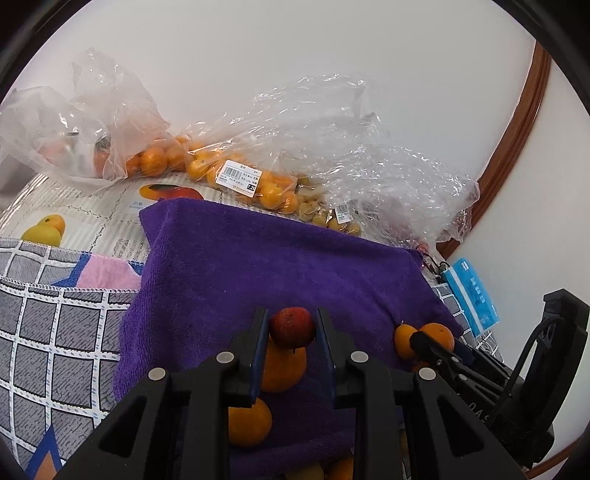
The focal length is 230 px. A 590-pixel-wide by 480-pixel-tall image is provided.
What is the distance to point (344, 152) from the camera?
318mm

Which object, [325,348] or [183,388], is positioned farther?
[325,348]

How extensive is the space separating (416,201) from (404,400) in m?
0.319

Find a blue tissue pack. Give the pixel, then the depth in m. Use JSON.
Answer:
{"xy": [472, 294], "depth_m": 0.327}

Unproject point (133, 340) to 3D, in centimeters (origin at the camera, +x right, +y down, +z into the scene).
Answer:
(-8.3, 4.4, 9.2)

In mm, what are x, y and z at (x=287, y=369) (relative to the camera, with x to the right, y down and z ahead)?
(-2, 65, 120)

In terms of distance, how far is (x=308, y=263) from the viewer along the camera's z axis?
0.249m

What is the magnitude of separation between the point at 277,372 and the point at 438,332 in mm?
145

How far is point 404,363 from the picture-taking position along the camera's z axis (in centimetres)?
19.9

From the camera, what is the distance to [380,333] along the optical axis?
8.60 inches

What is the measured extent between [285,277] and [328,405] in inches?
4.89

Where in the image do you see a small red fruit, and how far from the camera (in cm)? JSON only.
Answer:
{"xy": [292, 326], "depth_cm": 10.9}

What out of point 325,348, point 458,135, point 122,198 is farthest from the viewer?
point 458,135

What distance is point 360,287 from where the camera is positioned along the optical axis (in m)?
0.258

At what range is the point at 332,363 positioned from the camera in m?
0.075

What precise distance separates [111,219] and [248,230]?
145 millimetres

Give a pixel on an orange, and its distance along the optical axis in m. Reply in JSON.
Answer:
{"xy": [283, 367], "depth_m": 0.119}

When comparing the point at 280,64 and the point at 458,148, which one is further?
the point at 458,148

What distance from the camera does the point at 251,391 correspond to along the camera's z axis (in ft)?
0.213

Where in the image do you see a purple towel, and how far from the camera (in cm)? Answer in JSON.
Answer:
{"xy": [280, 266], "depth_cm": 22.8}

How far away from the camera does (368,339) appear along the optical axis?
0.674 feet
